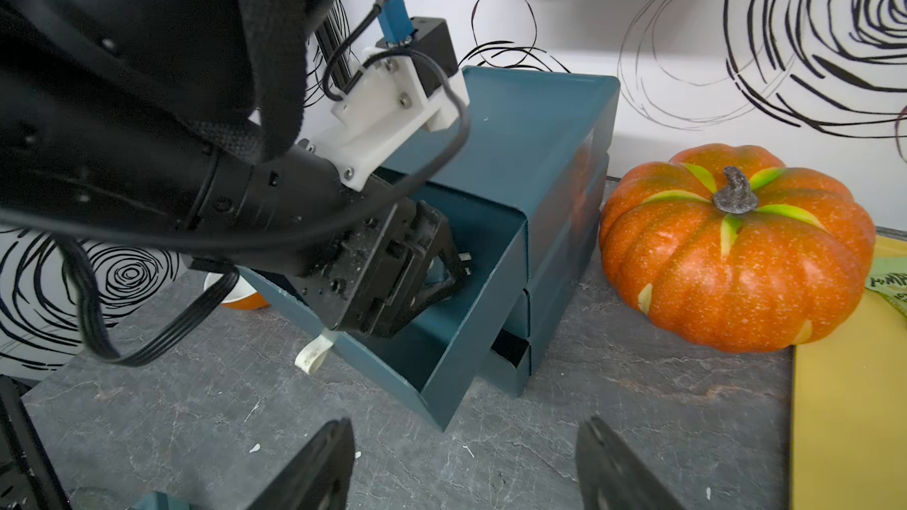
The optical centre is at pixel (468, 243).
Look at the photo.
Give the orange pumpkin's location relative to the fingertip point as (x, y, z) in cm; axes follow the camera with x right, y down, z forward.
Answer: [23.8, -5.2, 19.8]
